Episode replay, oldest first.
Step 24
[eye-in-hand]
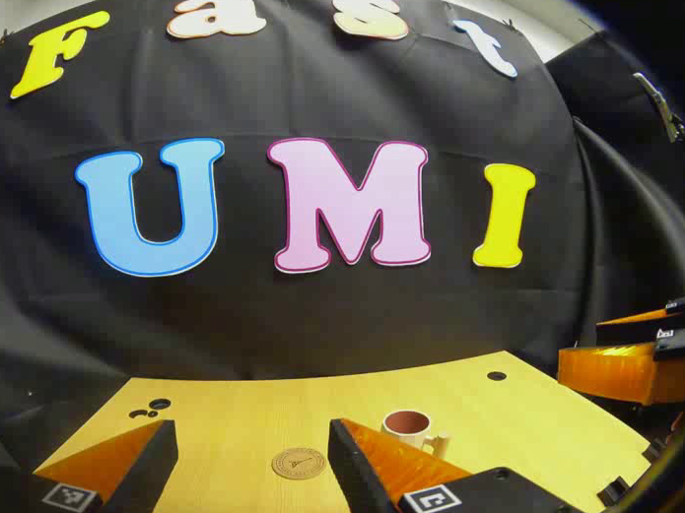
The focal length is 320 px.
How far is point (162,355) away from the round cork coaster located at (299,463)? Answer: about 0.454 metres
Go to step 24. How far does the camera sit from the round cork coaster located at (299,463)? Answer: about 0.424 metres
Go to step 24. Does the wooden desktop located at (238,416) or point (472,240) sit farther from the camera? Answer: point (472,240)
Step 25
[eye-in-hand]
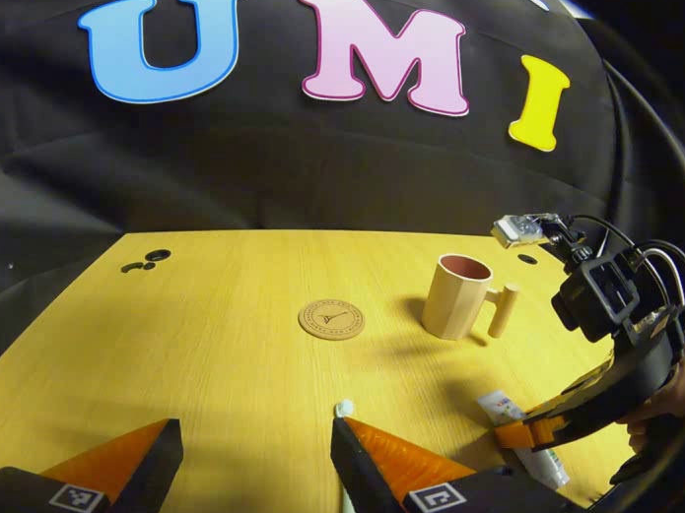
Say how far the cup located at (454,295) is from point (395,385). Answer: about 0.146 metres
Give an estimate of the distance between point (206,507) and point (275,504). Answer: about 0.056 metres
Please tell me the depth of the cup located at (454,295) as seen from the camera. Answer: about 0.385 metres
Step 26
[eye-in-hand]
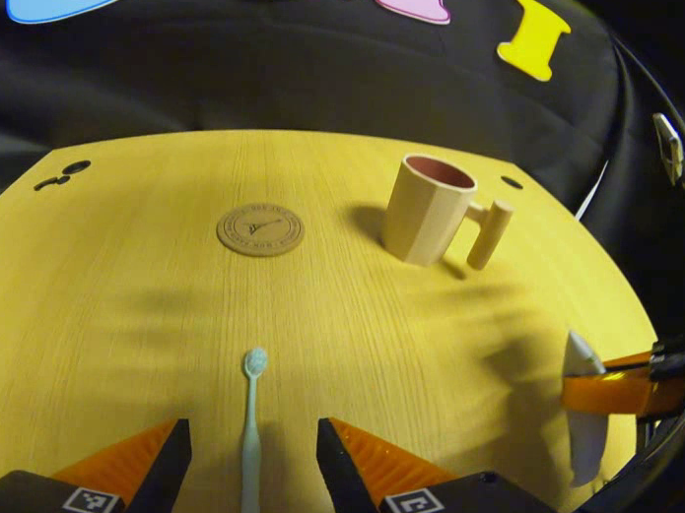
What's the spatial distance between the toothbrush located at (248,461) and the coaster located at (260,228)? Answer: about 0.252 metres
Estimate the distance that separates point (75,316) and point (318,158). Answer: about 0.437 metres
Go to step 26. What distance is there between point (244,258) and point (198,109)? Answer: about 0.414 metres
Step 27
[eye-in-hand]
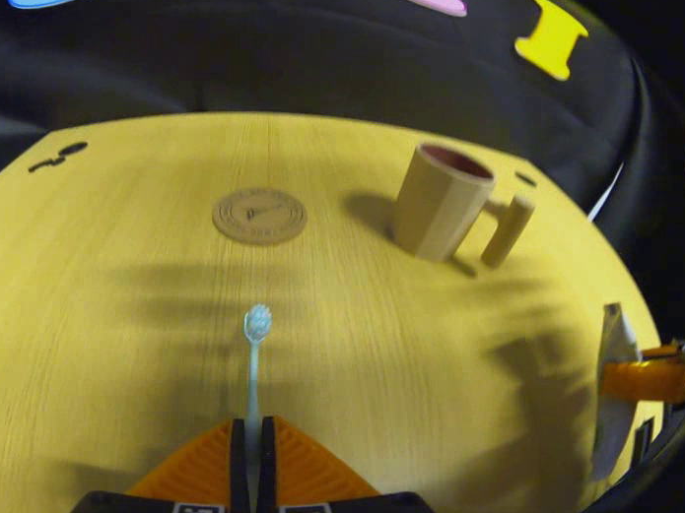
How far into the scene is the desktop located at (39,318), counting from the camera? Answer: about 0.154 metres
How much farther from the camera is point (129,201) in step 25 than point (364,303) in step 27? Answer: 0.326 metres
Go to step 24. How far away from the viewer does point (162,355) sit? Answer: about 0.639 metres
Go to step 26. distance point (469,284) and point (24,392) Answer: about 0.424 metres
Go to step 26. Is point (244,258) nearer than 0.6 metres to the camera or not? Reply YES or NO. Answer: YES
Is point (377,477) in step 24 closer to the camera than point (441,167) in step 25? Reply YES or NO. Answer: YES
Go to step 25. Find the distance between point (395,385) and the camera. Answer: about 0.324 metres
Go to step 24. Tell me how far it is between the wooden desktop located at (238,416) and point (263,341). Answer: about 0.210 metres
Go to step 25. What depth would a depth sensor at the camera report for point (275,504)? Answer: about 0.171 metres
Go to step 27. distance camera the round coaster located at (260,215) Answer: about 0.298 metres
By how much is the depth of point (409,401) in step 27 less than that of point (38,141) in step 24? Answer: 0.251 metres
